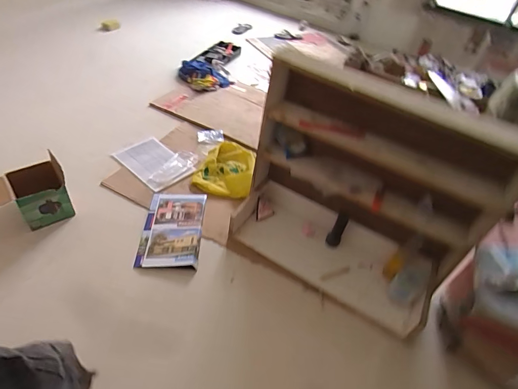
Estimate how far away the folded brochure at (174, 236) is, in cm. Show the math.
Endpoints: (170, 194), (170, 267)
True span ≈ 26.0 cm
Span in the image = 267 − 194 = 73 px
Focal length ≈ 320 px
Depth = focal length × true span / span in the image = 320 × 26.0 / 73 = 114.0 cm
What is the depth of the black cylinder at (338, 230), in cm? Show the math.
Endpoints: (343, 213), (330, 247)
True span ≈ 13.2 cm
Span in the image = √((343 − 330)² + (247 − 213)²) = 36 px
Depth = focal length × true span / span in the image = 320 × 13.2 / 36 = 117.3 cm
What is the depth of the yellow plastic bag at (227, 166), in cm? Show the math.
Endpoints: (192, 175), (250, 189)
True span ≈ 25.2 cm
Span in the image = √((250 − 192)² + (189 − 175)²) = 60 px
Depth = focal length × true span / span in the image = 320 × 25.2 / 60 = 134.4 cm
